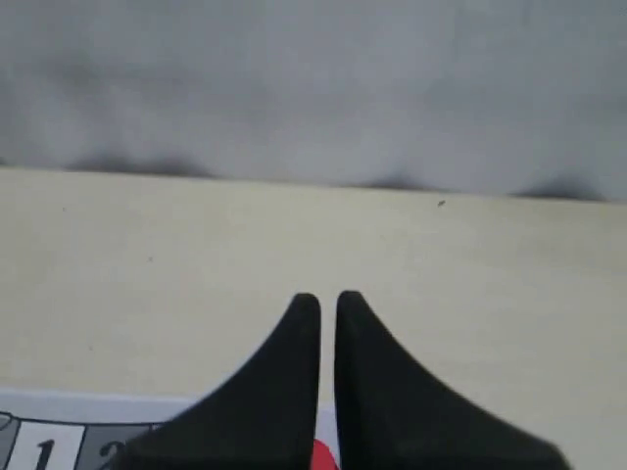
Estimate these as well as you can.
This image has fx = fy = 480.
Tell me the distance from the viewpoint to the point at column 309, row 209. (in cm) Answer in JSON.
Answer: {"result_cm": 45.9}
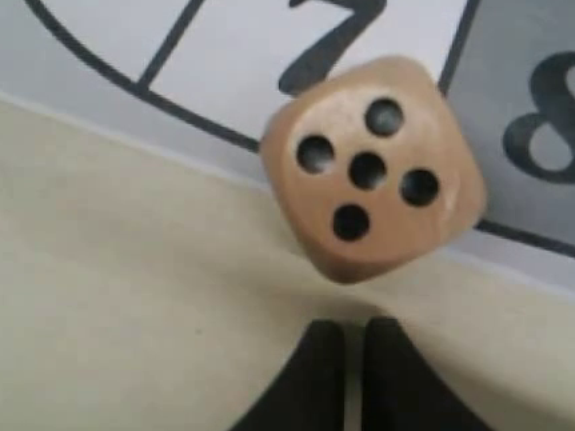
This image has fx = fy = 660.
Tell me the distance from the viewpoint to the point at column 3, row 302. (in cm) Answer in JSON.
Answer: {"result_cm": 13.4}
